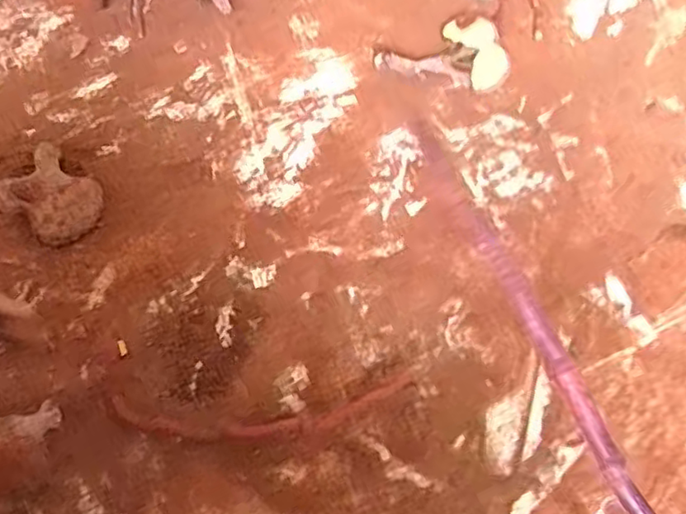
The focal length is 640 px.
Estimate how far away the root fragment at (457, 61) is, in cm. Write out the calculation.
Edges: (376, 48), (507, 76)
Real size ≈ 14.2 cm
Size in pixels = √((507 - 376)² + (76 - 48)²) = 134 px
Distance from the camera = focal length × real size / size in pixels = 640 × 14.2 / 134 = 67.8 cm
